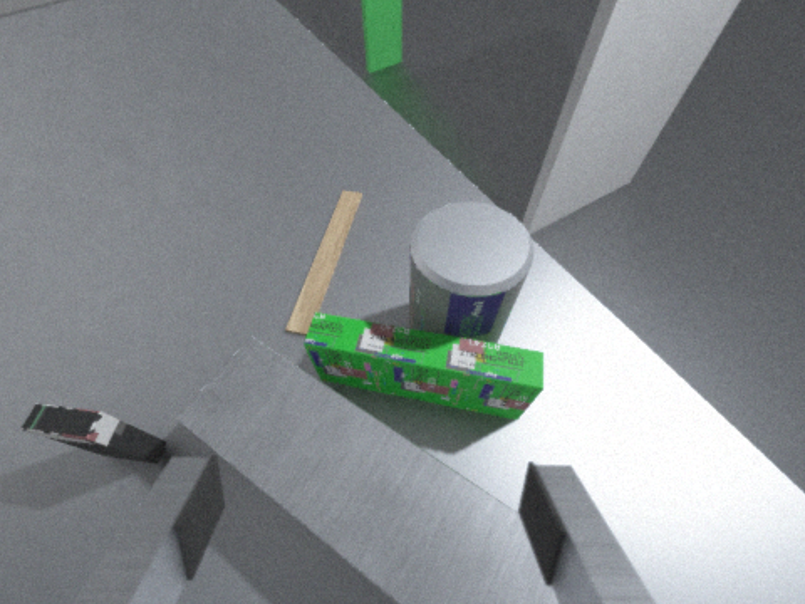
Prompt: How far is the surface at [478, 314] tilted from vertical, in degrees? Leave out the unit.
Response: 0

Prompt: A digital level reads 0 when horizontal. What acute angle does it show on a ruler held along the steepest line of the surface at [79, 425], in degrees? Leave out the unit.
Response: 0

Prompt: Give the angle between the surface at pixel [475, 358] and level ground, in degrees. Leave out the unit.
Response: 0

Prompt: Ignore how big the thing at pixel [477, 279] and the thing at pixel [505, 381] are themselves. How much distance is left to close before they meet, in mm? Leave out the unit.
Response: 5

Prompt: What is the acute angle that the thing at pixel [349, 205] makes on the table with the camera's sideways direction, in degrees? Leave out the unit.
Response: 78

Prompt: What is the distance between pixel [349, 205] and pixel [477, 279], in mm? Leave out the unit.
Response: 224

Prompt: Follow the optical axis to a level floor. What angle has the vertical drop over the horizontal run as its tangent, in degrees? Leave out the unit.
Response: 57

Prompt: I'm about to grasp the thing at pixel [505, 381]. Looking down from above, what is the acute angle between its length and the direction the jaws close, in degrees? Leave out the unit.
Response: 12

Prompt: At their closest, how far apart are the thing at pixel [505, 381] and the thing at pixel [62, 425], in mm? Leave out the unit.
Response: 120

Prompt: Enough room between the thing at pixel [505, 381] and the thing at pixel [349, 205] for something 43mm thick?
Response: No.

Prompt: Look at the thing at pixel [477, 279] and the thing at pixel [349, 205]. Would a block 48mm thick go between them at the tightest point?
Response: Yes.

